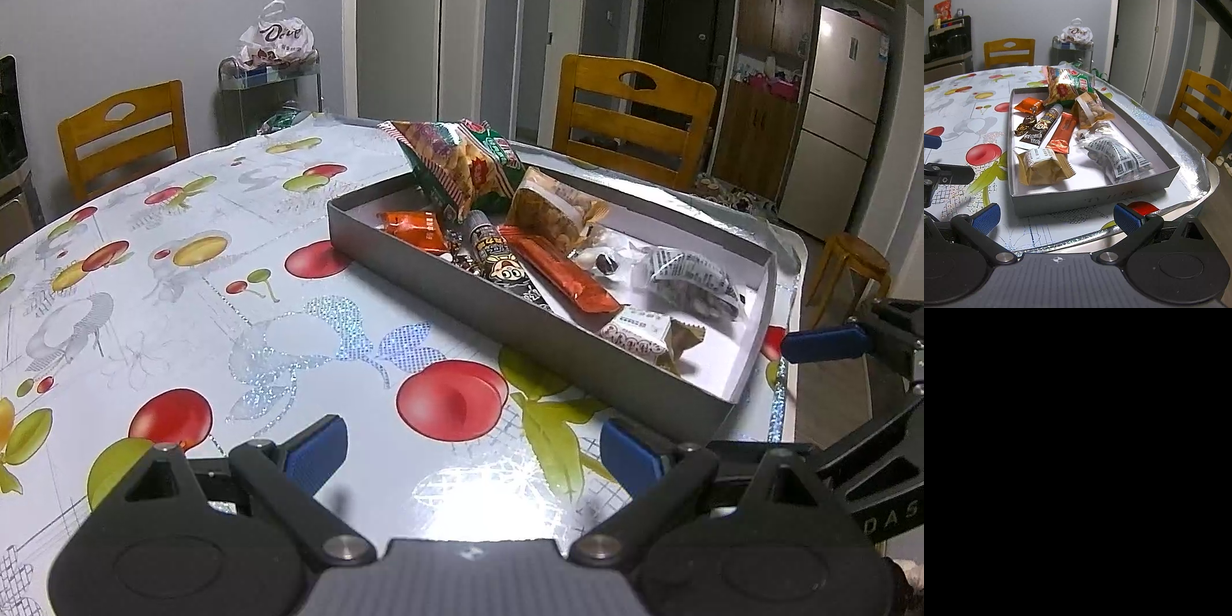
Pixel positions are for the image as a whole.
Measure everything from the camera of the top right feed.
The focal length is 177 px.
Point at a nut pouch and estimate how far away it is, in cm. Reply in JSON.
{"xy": [1091, 111], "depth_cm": 28.4}
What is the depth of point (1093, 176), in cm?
21.2
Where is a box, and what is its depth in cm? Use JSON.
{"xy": [1091, 201], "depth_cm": 16.8}
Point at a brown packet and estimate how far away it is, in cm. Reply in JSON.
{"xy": [1040, 168], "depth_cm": 18.1}
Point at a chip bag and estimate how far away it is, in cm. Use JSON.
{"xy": [1068, 88], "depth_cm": 31.1}
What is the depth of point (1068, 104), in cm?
34.6
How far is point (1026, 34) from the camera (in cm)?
125.7
